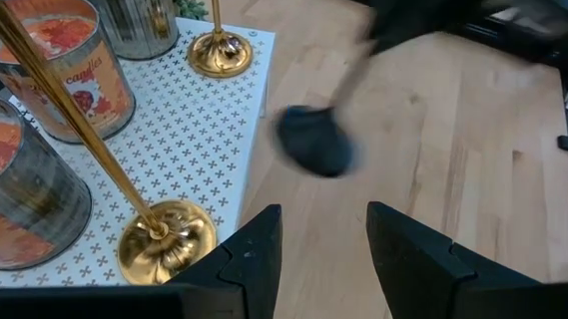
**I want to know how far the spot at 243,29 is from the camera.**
14.5 in.

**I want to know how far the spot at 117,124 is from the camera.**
10.8 in.

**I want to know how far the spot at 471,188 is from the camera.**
17.7 in.

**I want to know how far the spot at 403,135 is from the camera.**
19.2 in.

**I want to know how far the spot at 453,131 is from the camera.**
19.8 in.

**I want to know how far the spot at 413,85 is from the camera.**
21.6 in.

